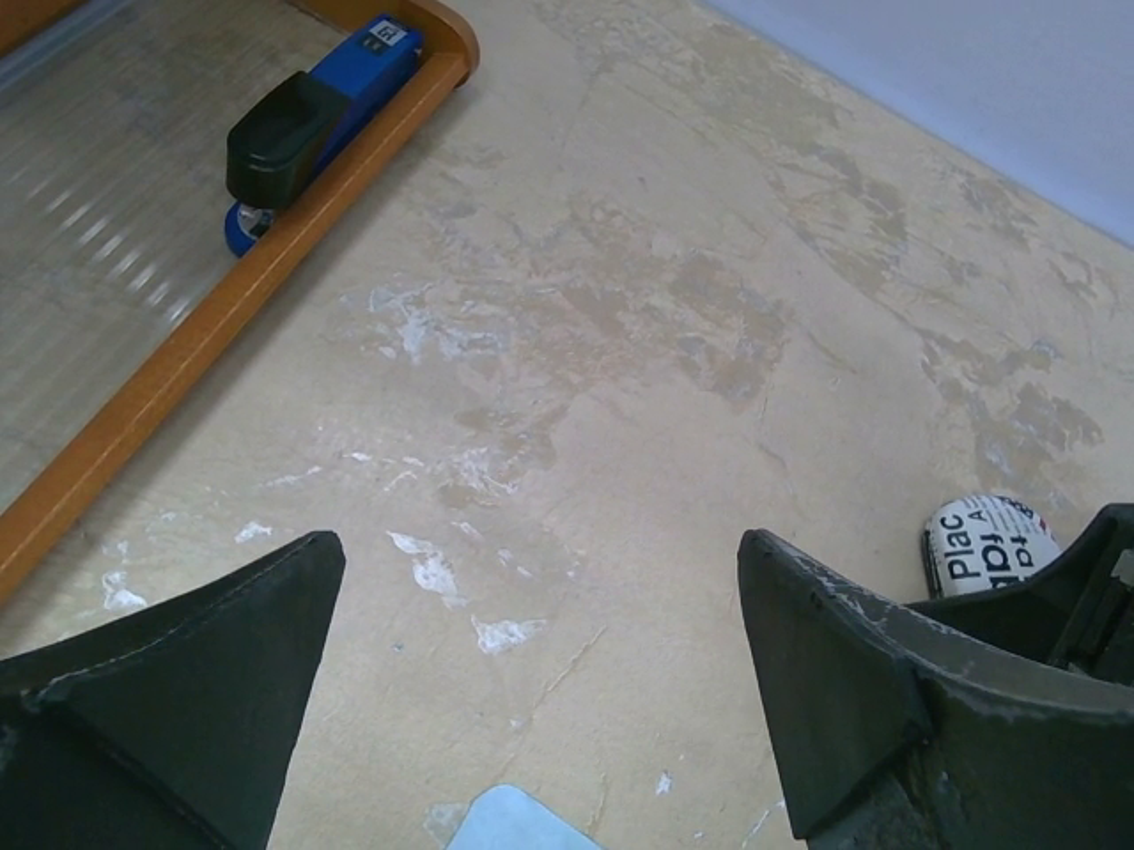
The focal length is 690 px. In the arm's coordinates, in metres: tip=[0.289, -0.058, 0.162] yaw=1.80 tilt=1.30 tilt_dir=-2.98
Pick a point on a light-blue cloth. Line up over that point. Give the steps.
Light-blue cloth: pixel (505, 819)
Going straight down, the gripper lands at: (458, 651)
Gap right in the image ~ 0.022 m
Gap up in the image ~ -0.059 m
Image right, in the arm's axes = (cos(yaw), sin(yaw)) = (cos(1.80), sin(1.80)) = (-0.227, 0.974)
Image up, in the arm's axes = (-sin(yaw), cos(yaw)) = (-0.974, -0.227)
Move = gap right * image right + gap up * image up = 0.022 * (-0.227, 0.974) + (-0.059) * (-0.974, -0.227) = (0.052, 0.035) m
Target = tip + move = (0.289, -0.058) + (0.052, 0.035) = (0.341, -0.023) m
Distance to move = sqrt(0.052**2 + 0.035**2) = 0.063 m
Lined up before moving (within 0.02 m)? 0.063 >= 0.02, so no
